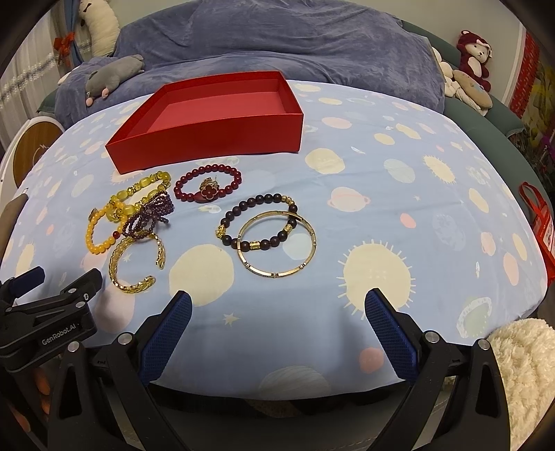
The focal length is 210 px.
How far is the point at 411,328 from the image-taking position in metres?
0.071

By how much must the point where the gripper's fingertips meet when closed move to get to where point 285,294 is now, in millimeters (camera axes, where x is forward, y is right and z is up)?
(18, 4, -6)

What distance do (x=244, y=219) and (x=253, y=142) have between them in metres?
0.096

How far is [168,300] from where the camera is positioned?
0.140 m

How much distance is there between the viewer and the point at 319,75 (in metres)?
0.745

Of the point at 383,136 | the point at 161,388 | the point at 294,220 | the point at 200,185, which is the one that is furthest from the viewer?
the point at 383,136

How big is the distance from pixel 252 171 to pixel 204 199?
61 millimetres

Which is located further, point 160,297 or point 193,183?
point 193,183

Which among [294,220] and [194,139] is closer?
[294,220]

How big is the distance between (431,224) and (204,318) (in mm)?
231

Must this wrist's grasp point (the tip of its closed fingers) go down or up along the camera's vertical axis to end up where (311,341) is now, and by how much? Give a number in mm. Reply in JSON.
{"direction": "down", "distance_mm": 34}

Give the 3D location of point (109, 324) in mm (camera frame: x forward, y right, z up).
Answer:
(122, -136, -73)

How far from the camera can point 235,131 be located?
0.208 m

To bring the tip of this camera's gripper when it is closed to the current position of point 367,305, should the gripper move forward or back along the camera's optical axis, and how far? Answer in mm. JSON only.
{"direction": "back", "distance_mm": 18}

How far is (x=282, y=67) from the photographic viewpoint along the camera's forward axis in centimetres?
73.2

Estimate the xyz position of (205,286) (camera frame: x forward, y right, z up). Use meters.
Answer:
(0.148, -0.054, -0.039)

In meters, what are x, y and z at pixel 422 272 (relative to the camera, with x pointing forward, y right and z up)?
(0.156, 0.126, -0.034)

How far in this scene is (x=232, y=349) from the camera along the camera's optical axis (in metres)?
0.124

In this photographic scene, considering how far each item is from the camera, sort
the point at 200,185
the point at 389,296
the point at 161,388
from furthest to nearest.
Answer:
the point at 200,185
the point at 389,296
the point at 161,388

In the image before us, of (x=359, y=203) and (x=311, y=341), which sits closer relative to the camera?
(x=311, y=341)

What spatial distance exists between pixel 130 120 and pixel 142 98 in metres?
0.322

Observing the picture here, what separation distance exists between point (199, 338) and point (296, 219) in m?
0.121

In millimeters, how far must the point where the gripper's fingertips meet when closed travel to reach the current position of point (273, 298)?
19

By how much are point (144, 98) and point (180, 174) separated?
17.62 inches

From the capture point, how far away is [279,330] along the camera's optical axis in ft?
0.435

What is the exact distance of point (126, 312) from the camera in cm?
13.0

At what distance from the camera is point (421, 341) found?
0.063m
